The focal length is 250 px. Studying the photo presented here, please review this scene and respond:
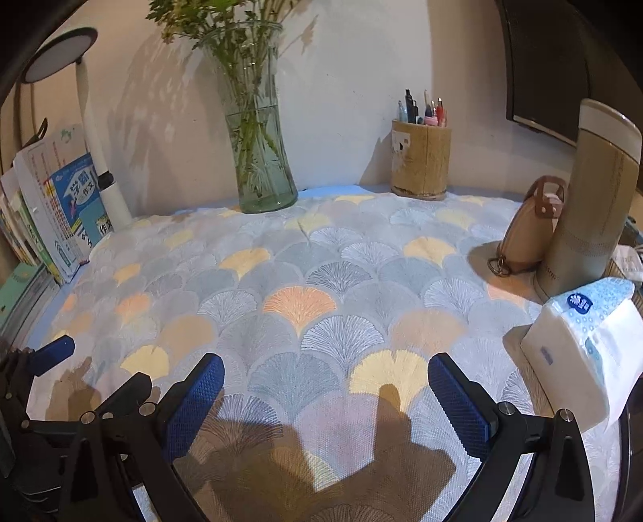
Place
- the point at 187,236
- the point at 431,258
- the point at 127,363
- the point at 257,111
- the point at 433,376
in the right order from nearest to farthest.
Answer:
the point at 433,376, the point at 127,363, the point at 431,258, the point at 257,111, the point at 187,236

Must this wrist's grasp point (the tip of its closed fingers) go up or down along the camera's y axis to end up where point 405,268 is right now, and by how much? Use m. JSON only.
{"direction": "up", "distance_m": 0.051}

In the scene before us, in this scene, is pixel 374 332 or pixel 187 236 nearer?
pixel 374 332

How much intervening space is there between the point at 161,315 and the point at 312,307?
0.149 m

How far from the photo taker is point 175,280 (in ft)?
0.799

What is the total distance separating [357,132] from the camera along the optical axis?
35.4 cm

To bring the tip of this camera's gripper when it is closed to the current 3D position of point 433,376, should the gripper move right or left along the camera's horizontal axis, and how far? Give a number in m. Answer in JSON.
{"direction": "right", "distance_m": 0.051}

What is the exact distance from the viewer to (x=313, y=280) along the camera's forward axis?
22.3cm

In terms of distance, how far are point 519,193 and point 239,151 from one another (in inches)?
22.13

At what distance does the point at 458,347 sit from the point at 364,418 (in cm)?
8.4

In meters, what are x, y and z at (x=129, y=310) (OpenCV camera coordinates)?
(-0.216, 0.029, 0.212)

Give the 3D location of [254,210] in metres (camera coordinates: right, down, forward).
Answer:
(-0.105, -0.112, 0.355)

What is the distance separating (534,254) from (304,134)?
1.218 ft

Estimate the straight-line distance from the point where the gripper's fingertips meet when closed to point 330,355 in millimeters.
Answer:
37

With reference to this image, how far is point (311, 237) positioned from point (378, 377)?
0.578 ft

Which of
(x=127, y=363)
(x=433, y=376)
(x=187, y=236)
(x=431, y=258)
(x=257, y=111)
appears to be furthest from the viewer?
(x=187, y=236)

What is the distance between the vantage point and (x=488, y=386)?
0.418 ft

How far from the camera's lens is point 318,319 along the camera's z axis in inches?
7.43

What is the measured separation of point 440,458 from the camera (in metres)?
0.102

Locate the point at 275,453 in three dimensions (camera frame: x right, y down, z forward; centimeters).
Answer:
(-2.7, 9.6, 11.5)

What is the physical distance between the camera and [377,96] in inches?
12.17

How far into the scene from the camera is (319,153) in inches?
14.97

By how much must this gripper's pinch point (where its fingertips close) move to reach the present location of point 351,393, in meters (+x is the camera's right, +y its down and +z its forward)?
(0.016, 0.031, 0.012)

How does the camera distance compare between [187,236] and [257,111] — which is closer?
[257,111]

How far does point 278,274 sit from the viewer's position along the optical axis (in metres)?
0.232

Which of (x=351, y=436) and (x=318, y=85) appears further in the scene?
(x=318, y=85)

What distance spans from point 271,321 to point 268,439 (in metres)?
0.091
